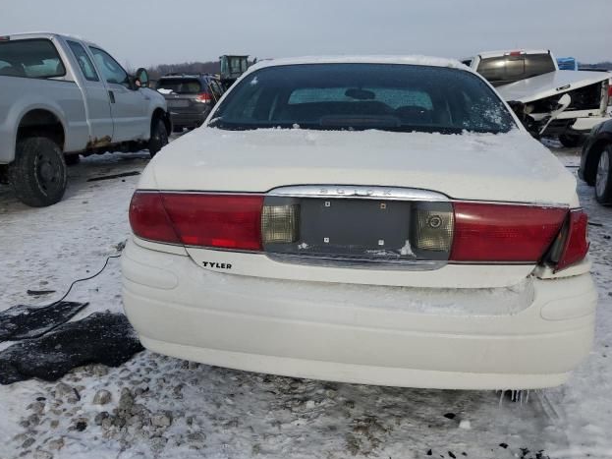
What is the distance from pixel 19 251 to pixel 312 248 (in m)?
3.67

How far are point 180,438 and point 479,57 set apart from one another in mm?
11178

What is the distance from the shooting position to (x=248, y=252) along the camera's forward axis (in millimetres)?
1788

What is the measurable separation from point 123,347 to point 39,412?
59cm

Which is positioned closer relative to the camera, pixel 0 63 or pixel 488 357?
pixel 488 357

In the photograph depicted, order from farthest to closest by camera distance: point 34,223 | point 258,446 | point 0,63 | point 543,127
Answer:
point 0,63, point 34,223, point 543,127, point 258,446

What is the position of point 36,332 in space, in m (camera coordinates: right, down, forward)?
(-1.58, 0.60, 2.92)

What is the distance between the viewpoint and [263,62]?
3.18m

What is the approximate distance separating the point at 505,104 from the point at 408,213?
1.42 meters

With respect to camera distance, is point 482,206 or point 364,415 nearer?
point 482,206

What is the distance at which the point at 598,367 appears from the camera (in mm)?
2525

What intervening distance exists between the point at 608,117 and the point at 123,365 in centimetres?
1007

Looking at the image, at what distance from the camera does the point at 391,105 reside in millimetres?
2675

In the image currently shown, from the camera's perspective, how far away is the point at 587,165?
629 cm

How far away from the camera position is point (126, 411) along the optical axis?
218 centimetres

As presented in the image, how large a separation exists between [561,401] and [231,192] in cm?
176

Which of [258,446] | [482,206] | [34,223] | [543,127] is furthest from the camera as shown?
[34,223]

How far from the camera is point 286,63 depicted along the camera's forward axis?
3069 mm

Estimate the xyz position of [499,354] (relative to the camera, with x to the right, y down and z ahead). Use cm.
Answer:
(66, 42, 169)

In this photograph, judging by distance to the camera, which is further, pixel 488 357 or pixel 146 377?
pixel 146 377

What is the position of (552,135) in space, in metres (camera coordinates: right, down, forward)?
(5.24, -2.00, 10.55)

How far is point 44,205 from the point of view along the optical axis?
5.93 metres

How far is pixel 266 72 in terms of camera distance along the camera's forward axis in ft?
9.90
